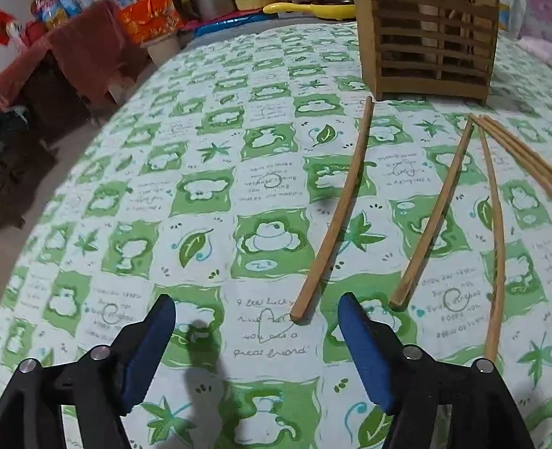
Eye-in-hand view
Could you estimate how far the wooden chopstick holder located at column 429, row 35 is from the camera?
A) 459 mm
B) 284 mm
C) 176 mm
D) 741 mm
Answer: C
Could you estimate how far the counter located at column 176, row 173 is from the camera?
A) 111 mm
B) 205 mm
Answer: B
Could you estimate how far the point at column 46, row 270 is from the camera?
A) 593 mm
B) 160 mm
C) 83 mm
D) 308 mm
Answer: B
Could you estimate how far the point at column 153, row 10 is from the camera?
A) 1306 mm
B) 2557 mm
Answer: A
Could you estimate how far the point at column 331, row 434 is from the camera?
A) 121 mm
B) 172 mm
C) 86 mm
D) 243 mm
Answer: C
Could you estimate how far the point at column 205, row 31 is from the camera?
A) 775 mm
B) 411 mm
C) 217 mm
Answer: A
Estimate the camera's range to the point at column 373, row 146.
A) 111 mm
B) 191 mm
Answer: B
